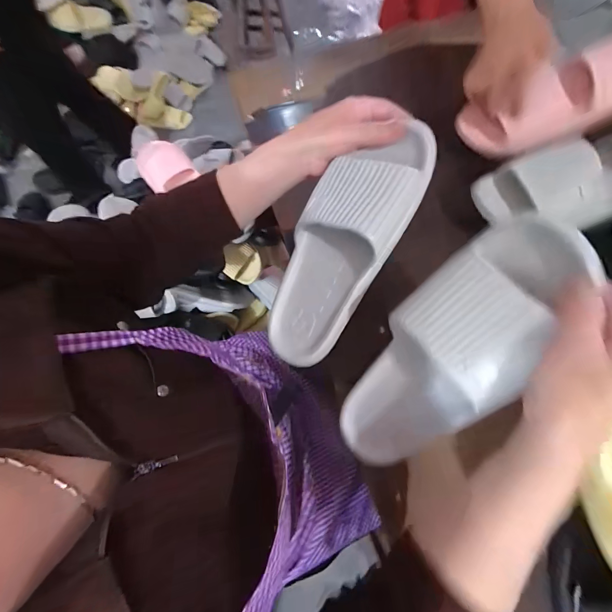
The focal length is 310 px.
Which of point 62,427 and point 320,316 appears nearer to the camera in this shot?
point 62,427

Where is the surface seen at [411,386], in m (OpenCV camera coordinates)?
(0.105, 0.080, 0.306)

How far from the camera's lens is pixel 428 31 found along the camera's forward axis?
60.6 cm

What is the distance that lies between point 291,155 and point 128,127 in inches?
56.97

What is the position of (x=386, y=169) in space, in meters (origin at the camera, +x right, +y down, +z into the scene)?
(0.082, -0.138, 0.311)

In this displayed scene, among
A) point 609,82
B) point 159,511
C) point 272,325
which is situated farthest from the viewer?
point 609,82

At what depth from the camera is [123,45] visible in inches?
59.80

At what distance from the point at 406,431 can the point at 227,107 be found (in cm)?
183.7

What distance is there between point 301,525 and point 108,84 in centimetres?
203.6

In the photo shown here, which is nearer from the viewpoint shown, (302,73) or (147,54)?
(302,73)

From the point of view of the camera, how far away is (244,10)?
1.661 meters

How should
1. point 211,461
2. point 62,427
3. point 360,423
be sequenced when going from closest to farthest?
1. point 62,427
2. point 211,461
3. point 360,423

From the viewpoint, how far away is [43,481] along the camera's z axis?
0.491 ft

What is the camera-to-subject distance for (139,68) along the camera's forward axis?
1.489 meters

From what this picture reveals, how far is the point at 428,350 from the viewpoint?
0.837ft

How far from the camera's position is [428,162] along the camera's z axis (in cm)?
30.9

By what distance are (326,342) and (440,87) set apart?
2.350 ft

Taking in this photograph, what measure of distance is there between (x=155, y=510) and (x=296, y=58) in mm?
1595

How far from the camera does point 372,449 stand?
0.325 metres

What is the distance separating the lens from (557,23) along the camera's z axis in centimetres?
53.5

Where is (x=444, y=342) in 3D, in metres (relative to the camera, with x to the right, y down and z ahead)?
(0.113, 0.030, 0.251)

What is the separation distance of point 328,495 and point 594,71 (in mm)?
754
